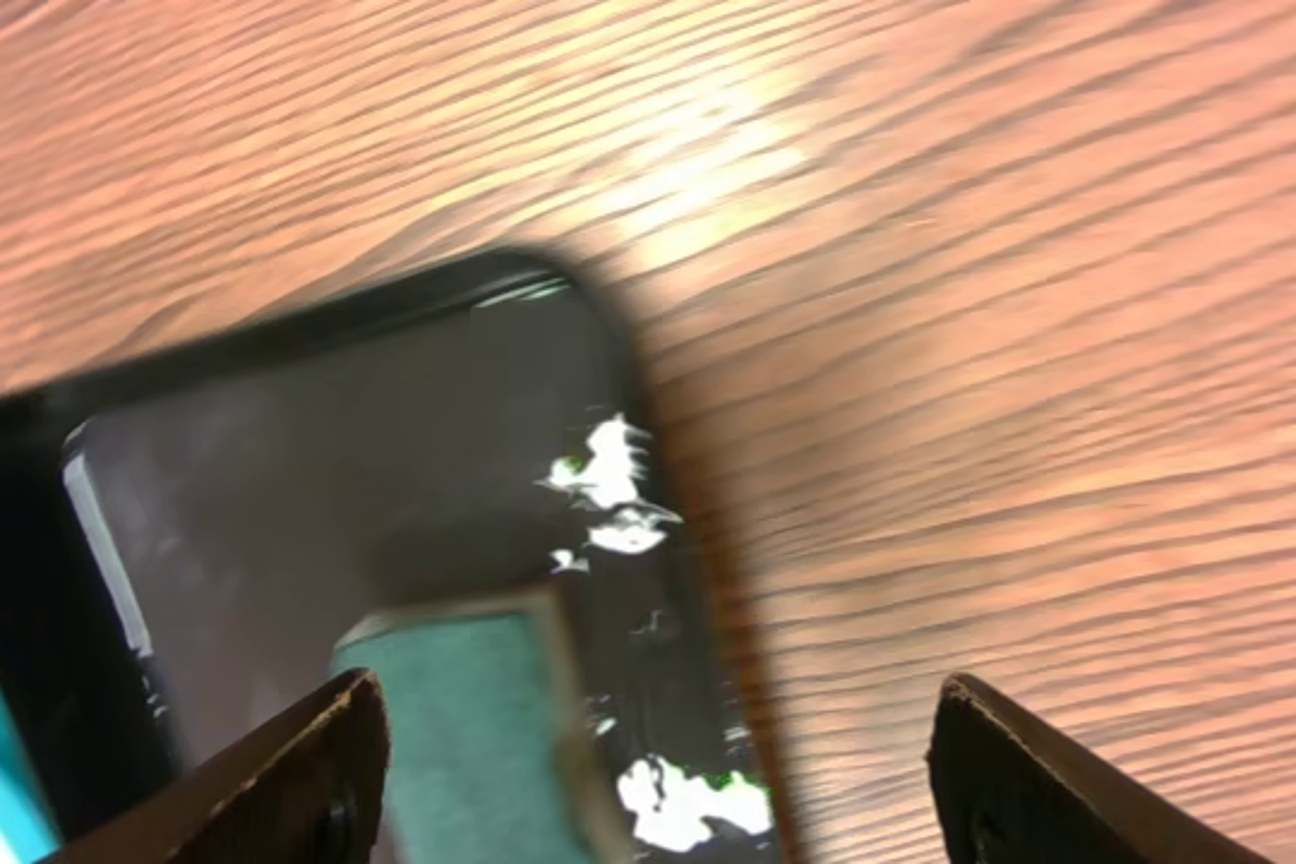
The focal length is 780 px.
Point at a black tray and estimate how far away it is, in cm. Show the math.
Location: (313, 452)
Edge pixels: (8, 699), (590, 525)
Span in pixels = sqrt((590 - 8)^2 + (699 - 525)^2) = 607 px
Real span: about 16.0 cm
Depth = focal length * real span / span in pixels = 780 * 16.0 / 607 = 20.6 cm
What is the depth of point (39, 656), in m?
0.21
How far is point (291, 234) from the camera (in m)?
0.21
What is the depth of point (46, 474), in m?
0.22
